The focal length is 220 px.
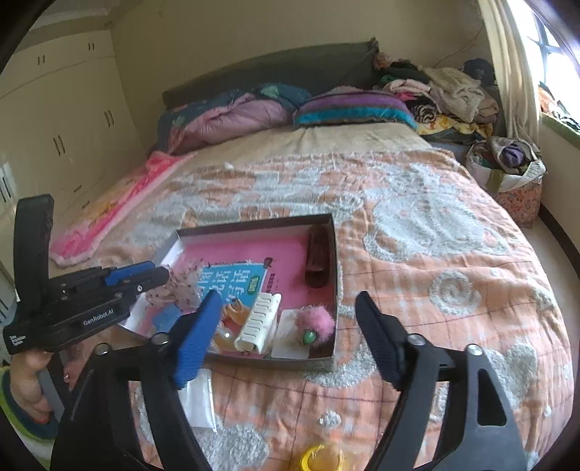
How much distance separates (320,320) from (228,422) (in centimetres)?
14.6

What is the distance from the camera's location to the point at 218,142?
47.99 inches

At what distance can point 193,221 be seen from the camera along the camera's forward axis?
47.8 cm

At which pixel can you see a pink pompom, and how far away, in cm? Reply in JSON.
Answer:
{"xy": [315, 322], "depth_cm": 18.7}

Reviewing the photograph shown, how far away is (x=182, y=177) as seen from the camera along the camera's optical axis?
779mm

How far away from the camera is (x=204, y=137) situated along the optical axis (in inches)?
46.17

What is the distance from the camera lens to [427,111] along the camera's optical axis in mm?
1048

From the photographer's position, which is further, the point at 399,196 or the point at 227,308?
the point at 399,196

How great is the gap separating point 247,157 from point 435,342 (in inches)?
32.40

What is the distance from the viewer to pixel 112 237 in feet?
1.803

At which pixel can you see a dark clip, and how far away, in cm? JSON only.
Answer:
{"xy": [319, 261], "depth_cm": 30.4}

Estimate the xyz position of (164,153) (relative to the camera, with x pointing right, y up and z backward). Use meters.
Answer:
(-0.772, 0.523, -1.159)

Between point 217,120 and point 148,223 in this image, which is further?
point 217,120

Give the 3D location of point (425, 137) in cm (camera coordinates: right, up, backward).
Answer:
(87.1, 64.1, -112.0)

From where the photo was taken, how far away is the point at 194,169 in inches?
33.87

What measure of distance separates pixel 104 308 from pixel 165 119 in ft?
5.024

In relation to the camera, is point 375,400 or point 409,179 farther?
point 409,179

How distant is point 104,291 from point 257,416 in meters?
0.177

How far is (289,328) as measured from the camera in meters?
0.223
